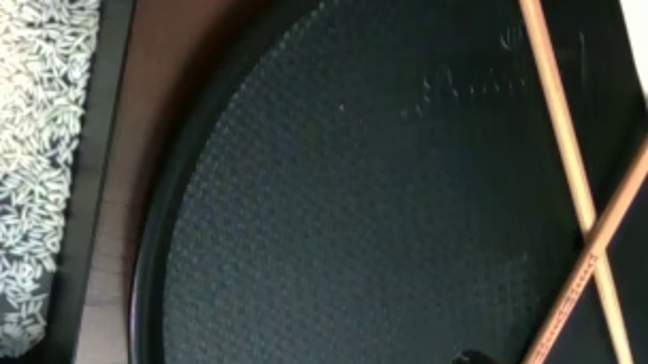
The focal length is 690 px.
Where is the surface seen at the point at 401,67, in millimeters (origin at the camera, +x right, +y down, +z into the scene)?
(32, -49, 303)

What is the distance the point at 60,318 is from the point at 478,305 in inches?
7.45

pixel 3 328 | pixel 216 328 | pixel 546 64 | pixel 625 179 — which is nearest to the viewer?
pixel 3 328

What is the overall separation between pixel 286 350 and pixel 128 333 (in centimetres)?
7.2

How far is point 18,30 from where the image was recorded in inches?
9.54

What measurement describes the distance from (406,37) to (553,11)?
7.2cm

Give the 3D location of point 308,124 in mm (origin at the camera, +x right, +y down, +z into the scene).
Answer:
(-8, -24, 292)

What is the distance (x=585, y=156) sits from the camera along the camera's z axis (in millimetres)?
346

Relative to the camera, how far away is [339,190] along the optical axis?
303mm

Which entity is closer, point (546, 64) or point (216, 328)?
point (216, 328)

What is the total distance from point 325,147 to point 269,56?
0.05 metres

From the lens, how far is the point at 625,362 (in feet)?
1.23

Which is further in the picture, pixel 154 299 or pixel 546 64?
pixel 546 64

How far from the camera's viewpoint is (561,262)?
0.35 m

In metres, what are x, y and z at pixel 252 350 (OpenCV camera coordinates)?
(-0.032, 0.072, 0.302)

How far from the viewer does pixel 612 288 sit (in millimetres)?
361

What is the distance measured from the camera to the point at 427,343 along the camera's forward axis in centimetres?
33.4

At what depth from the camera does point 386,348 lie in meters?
0.33

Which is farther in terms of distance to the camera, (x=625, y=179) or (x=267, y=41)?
(x=625, y=179)

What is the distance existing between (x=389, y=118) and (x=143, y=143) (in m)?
0.10

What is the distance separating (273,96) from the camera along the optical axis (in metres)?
0.28

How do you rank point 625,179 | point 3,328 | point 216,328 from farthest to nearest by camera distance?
point 625,179
point 216,328
point 3,328

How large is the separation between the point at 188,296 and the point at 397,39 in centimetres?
13.9
